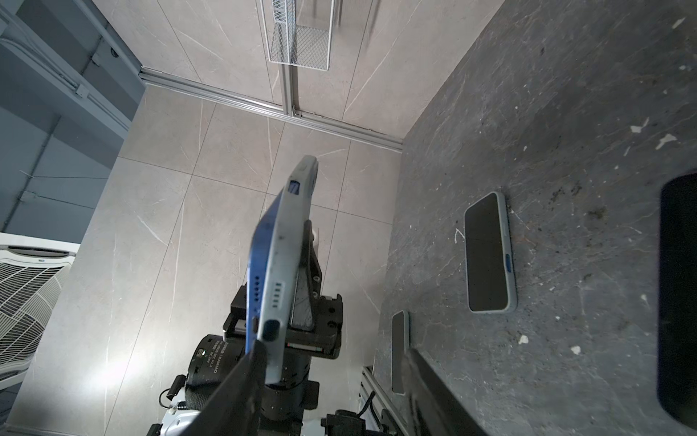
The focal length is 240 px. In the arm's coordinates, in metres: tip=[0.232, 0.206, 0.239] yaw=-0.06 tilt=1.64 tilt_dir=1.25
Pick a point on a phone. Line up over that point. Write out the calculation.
Phone: pixel (492, 297)
Going straight down, the gripper lands at: (330, 357)
Gap right in the picture ≈ -0.024 m (measured parallel to the ground, though from here the point appears right of the landing spot)
Gap up in the picture ≈ 0.195 m
Picture right, in the arm's axes = (cos(yaw), sin(yaw)) = (cos(-0.06), sin(-0.06)) = (0.998, -0.060)
Picture up, in the arm's axes = (-sin(yaw), cos(yaw)) = (0.060, 0.998)
Move = gap right * picture right + gap up * picture up = -0.024 * (0.998, -0.060) + 0.195 * (0.060, 0.998) = (-0.012, 0.196) m
Target = tip + move = (0.232, 0.206) + (-0.012, 0.196) = (0.220, 0.402) m
Distance to move = sqrt((-0.012)^2 + 0.196^2) = 0.196 m
Lined up to begin with (within 0.02 m)? 0.196 >= 0.02, so no
